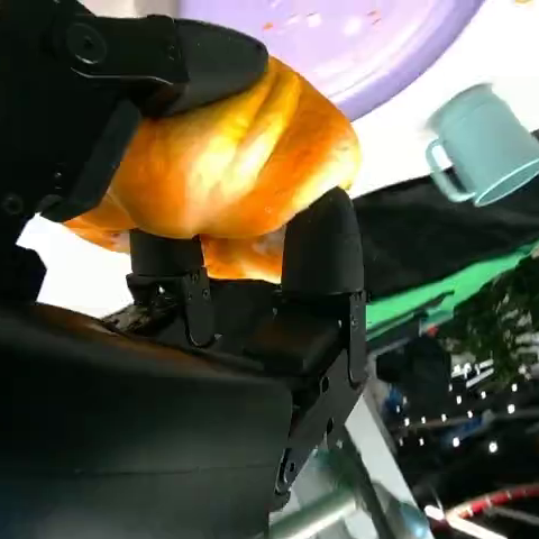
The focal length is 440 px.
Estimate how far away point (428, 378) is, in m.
3.16
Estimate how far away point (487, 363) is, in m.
4.03
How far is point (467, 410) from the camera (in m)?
4.83
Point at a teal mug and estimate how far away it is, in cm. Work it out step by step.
Location: (495, 156)
Edges: (437, 186), (516, 117)
Size in the image = √((516 - 437)² + (186 - 117)²) = 105 px
Actual size ≈ 9.4 cm
Depth = focal length × actual size / size in the image = 440 × 9.4 / 105 = 39.4 cm
